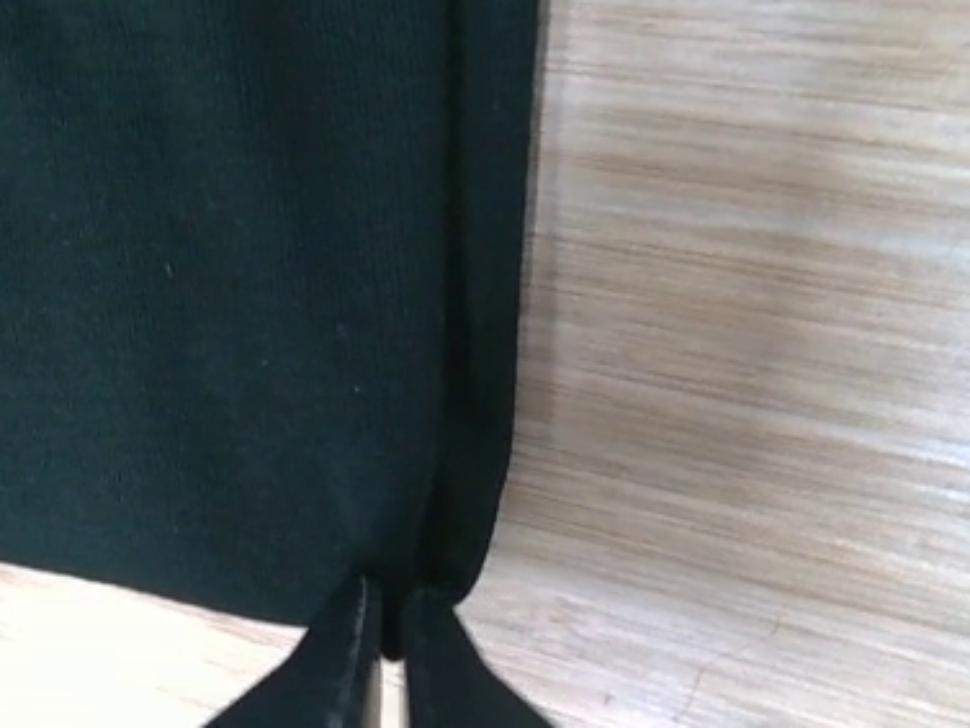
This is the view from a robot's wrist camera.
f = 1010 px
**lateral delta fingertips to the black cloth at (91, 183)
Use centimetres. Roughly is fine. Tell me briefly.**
Probably 5 cm to the left.

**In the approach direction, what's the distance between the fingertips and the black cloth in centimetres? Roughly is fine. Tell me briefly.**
Still 5 cm.

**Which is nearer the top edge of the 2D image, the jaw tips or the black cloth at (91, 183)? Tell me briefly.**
The black cloth at (91, 183) is closer to the top edge than the jaw tips.

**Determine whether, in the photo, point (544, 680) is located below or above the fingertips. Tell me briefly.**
In the photo, point (544, 680) is below the fingertips.

